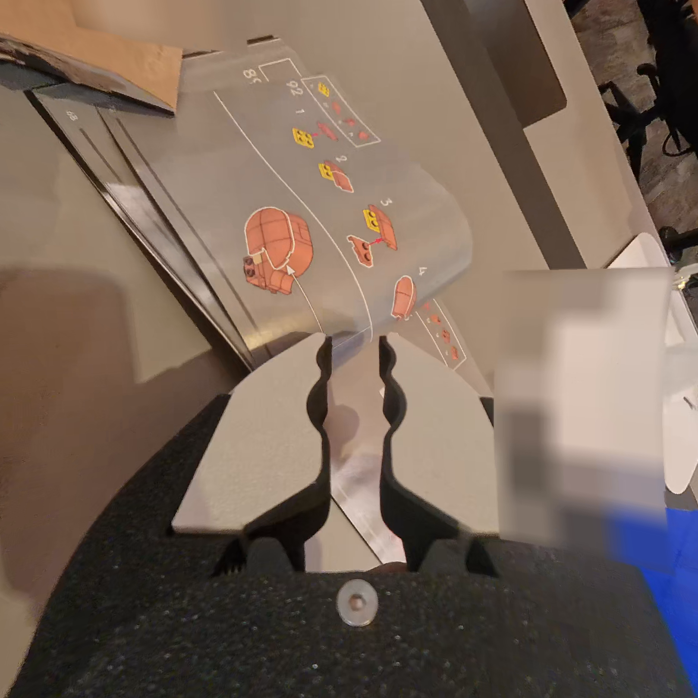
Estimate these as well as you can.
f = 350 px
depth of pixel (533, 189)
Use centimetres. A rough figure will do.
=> I'd estimate 29 centimetres.
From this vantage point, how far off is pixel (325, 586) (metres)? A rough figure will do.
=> 0.05 metres.
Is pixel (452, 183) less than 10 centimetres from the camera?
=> Nope.
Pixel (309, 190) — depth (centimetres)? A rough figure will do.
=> Approximately 17 centimetres.
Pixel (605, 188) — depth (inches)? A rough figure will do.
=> 13 inches or so.
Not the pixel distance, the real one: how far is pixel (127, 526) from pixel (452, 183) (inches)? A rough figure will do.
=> About 10 inches apart.
